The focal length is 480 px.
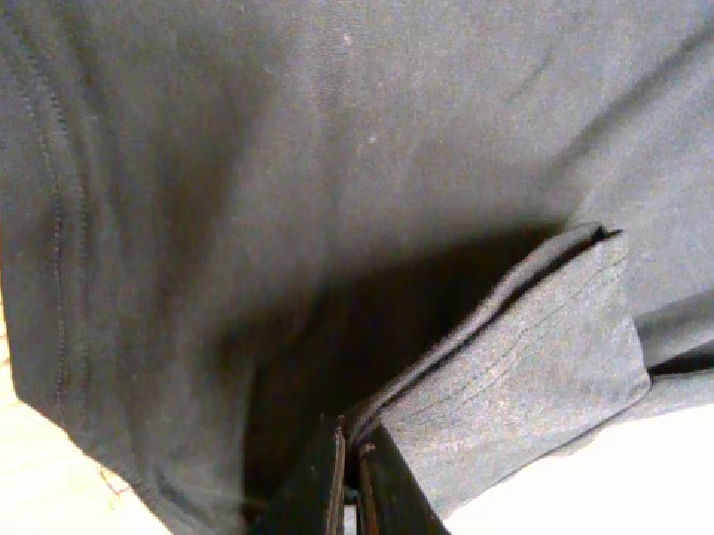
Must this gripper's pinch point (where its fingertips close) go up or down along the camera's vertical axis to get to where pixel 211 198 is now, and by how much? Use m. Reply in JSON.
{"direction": "up", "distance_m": 0.059}

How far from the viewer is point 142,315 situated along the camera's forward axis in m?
0.183

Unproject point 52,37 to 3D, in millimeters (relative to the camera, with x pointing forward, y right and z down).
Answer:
(145, -92, -70)

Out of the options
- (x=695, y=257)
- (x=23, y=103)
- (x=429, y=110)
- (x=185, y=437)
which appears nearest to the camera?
(x=23, y=103)

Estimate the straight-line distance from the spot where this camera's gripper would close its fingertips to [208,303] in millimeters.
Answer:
110

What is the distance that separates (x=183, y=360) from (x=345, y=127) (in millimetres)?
111

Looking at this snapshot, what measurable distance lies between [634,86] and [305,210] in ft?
0.477

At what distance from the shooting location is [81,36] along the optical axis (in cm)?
14.6

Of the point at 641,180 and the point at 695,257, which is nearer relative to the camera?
the point at 641,180

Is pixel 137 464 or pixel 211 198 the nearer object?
pixel 211 198

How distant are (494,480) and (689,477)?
0.462 ft

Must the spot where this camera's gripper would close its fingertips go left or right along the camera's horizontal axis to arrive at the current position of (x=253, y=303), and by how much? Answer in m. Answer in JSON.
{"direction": "left", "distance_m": 0.040}

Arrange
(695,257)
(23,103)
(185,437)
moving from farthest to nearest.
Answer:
(695,257) > (185,437) > (23,103)

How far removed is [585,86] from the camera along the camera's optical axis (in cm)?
19.4

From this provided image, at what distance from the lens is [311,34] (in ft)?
0.529

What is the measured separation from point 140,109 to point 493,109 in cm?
12.8

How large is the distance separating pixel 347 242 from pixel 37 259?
11.0 cm

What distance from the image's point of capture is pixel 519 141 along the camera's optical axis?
0.639 ft

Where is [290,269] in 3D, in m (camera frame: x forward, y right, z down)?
(0.191, -0.026, 0.001)

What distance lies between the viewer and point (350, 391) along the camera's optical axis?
21.1 cm

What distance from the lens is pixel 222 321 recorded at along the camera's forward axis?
19.1cm

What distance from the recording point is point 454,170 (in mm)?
192

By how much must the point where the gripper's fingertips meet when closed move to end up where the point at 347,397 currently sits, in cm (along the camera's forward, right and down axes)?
(11.6, -0.3, 2.3)

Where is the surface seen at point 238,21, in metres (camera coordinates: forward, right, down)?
(0.154, -0.038, -0.079)

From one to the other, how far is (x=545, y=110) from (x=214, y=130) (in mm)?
128

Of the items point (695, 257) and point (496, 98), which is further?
point (695, 257)

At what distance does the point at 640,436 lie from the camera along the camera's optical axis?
277 millimetres
